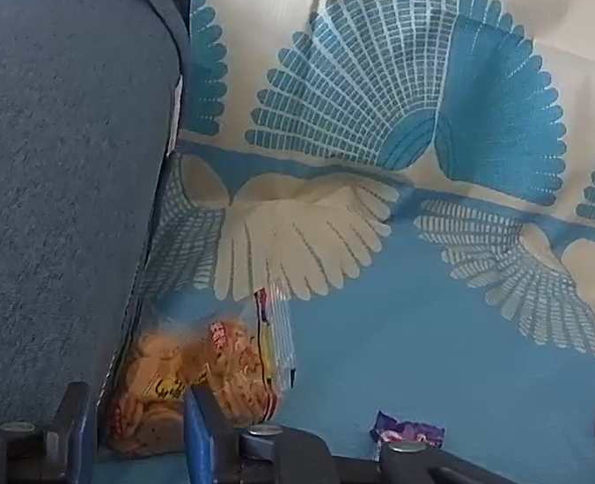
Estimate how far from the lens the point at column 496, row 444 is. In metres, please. 0.350 m
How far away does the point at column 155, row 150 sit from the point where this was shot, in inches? 13.8 in
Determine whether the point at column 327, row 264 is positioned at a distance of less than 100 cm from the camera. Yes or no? yes
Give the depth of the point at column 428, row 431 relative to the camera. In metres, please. 0.336 m
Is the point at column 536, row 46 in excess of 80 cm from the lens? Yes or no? no
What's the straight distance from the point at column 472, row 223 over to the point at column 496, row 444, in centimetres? 21.9 cm
